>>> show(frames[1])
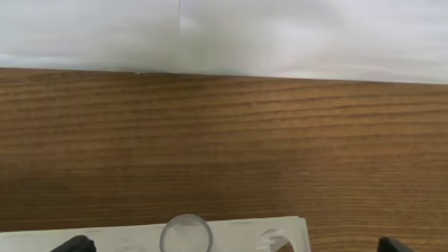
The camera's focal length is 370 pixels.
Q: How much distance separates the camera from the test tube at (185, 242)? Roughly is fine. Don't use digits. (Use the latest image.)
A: Fifteen centimetres.
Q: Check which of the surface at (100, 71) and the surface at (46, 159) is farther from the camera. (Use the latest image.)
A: The surface at (100, 71).
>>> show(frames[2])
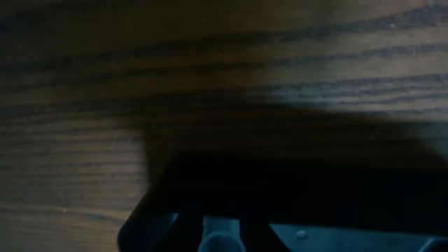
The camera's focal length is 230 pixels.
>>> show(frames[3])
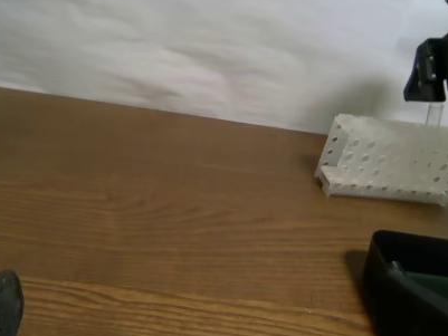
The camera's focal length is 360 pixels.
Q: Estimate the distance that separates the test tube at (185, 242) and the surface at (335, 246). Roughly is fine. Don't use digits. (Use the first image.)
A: Fourteen centimetres.
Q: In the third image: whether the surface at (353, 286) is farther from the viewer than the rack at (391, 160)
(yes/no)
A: No.
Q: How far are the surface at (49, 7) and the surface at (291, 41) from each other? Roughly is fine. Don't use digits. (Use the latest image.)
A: Thirty-eight centimetres.
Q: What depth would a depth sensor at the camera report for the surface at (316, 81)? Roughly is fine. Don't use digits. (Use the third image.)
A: Sixty-two centimetres.
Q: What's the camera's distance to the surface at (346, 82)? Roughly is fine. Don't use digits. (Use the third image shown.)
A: Sixty-two centimetres.
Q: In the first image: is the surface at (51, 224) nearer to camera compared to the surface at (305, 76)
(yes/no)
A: Yes.
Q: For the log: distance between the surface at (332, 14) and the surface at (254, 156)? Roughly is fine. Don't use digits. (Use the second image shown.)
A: Seven centimetres.
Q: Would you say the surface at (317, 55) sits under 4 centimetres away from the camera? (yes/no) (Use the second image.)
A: No.
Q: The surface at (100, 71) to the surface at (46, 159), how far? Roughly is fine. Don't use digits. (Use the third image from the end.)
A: Eight centimetres.
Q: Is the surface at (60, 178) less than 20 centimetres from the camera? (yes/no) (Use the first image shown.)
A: No.
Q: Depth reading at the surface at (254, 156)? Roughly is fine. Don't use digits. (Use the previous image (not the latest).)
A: Eleven centimetres.
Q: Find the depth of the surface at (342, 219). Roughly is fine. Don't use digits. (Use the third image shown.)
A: Forty-five centimetres.
